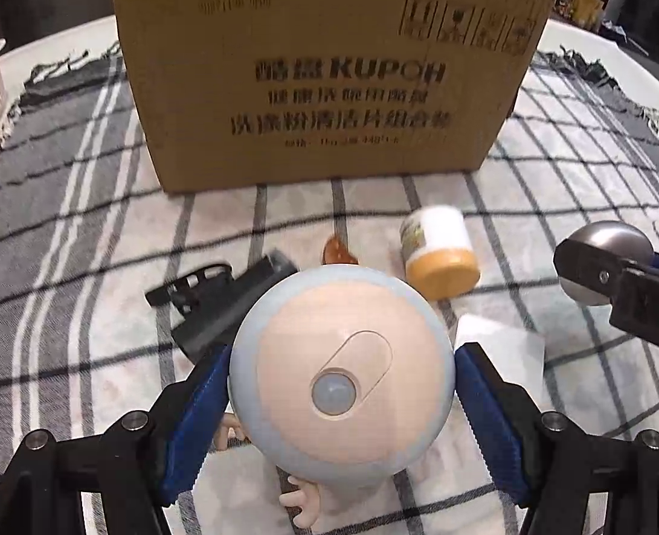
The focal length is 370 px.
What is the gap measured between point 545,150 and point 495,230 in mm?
134

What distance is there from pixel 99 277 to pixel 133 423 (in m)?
0.160

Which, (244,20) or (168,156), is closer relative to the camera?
(244,20)

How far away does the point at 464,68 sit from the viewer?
174 millimetres

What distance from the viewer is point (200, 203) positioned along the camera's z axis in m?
0.231

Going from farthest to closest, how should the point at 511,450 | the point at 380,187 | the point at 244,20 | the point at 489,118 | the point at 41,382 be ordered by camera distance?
the point at 380,187
the point at 489,118
the point at 41,382
the point at 244,20
the point at 511,450

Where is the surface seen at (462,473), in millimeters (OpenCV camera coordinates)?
(66, 106, 159)

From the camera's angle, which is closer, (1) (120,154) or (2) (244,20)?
(2) (244,20)

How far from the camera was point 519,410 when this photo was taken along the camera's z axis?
0.256ft

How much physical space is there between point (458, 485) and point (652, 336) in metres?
0.122

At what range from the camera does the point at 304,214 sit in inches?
9.18

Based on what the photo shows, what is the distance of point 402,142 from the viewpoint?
22.1cm

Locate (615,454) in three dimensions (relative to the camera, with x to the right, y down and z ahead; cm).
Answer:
(6.6, 4.5, 5.9)

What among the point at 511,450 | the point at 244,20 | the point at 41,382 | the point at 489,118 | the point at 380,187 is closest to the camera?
the point at 511,450

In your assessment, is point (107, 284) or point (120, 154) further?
point (120, 154)

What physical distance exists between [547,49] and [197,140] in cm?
58.1

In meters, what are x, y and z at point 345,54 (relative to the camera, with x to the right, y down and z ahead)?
(0.007, -0.104, 0.160)

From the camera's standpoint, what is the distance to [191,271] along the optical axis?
19.3 cm

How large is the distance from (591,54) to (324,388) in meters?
0.781

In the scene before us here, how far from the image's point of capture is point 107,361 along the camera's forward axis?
0.174 m

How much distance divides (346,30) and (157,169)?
137 mm

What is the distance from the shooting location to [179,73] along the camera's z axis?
0.153 meters

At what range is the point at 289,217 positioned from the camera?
231mm
